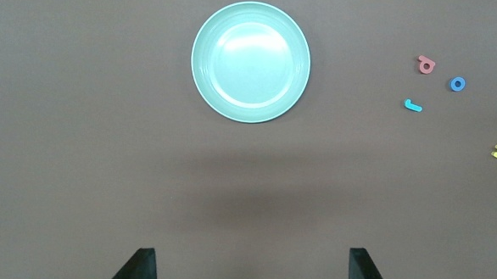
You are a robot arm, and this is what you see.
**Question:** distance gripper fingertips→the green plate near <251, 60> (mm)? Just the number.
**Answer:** 439

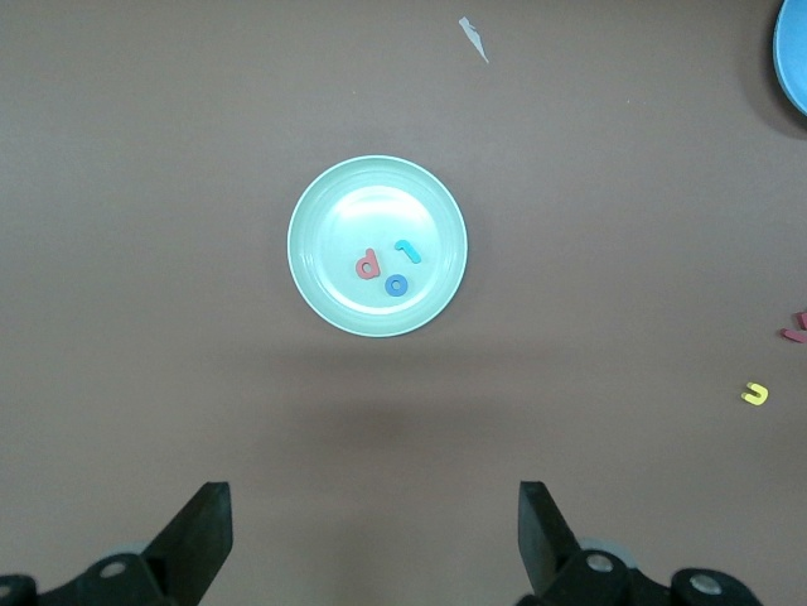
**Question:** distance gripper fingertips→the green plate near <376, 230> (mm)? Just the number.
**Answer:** 416

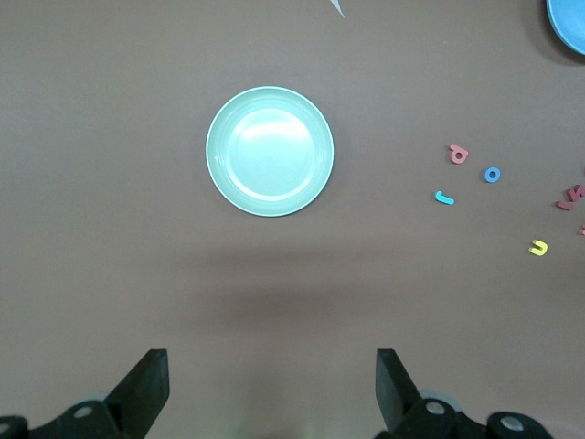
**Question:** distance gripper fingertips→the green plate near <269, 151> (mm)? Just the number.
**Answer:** 438

